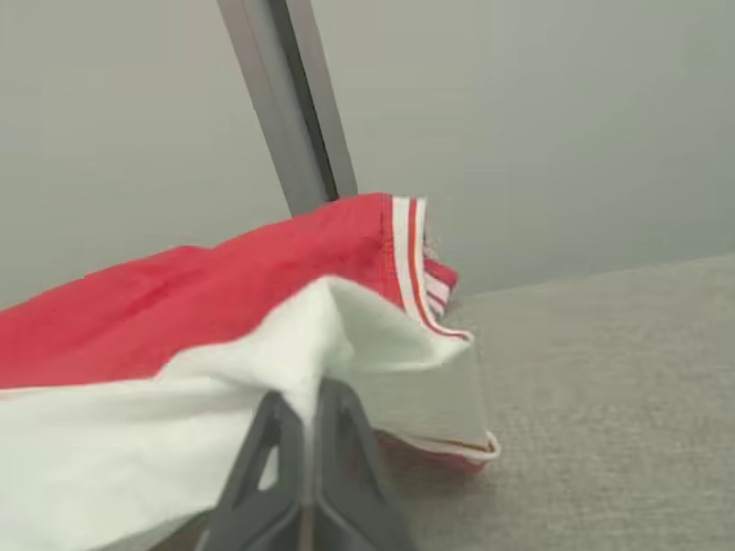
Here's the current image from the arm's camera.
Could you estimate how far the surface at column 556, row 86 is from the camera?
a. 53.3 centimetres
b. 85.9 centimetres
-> a
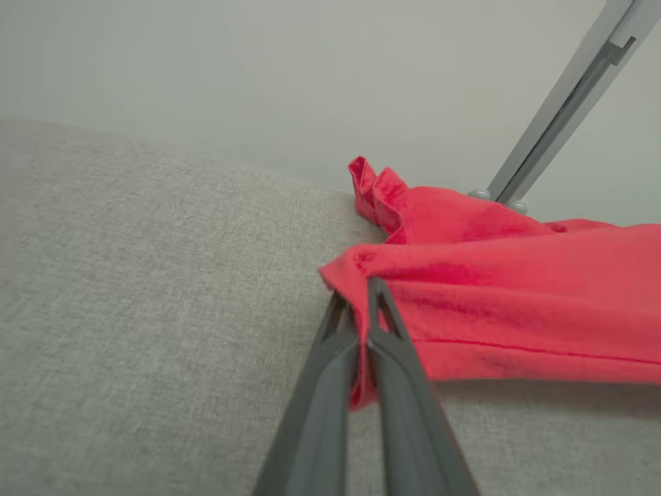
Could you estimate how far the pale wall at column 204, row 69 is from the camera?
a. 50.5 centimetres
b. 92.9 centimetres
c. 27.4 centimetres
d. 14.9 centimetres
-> a
